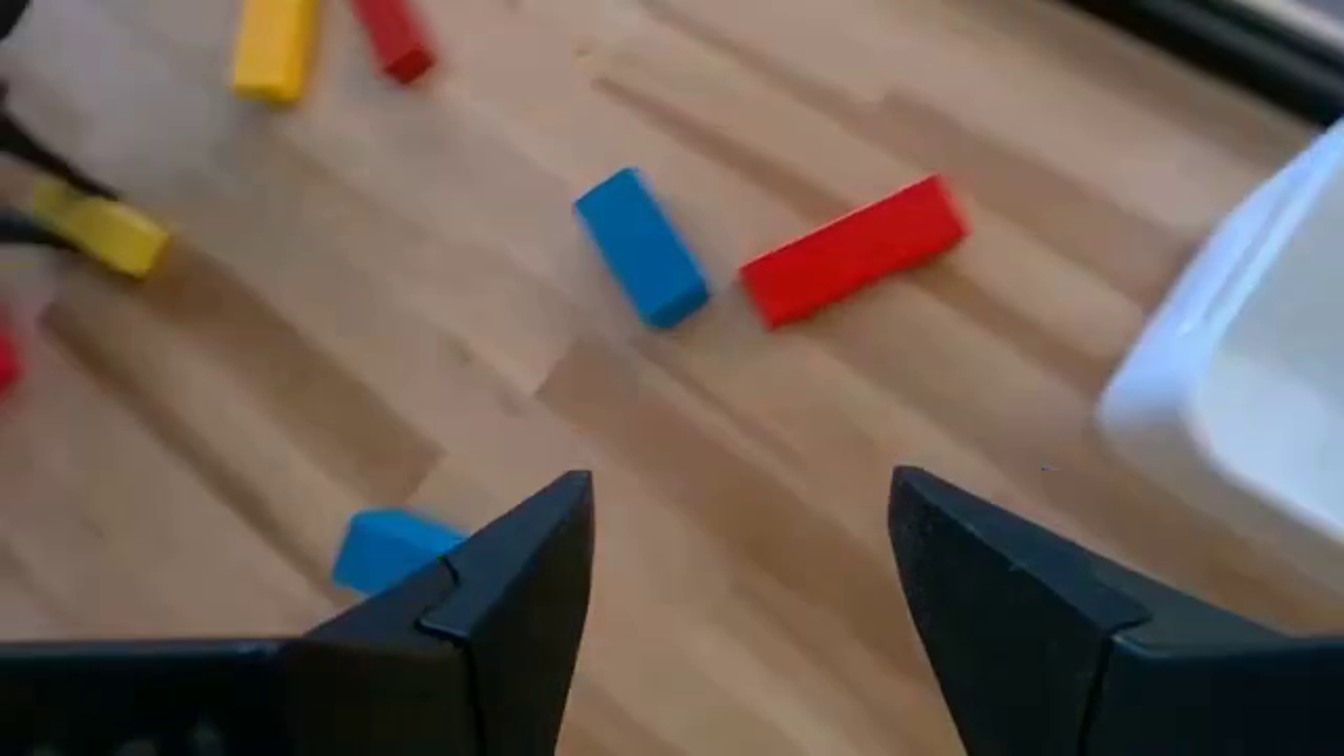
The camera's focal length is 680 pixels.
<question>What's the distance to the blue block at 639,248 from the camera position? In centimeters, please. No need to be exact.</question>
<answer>28 cm</answer>
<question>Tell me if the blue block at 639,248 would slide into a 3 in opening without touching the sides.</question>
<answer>yes</answer>
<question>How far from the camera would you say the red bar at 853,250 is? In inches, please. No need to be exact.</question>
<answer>11 in</answer>
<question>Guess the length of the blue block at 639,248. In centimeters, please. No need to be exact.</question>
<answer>7 cm</answer>
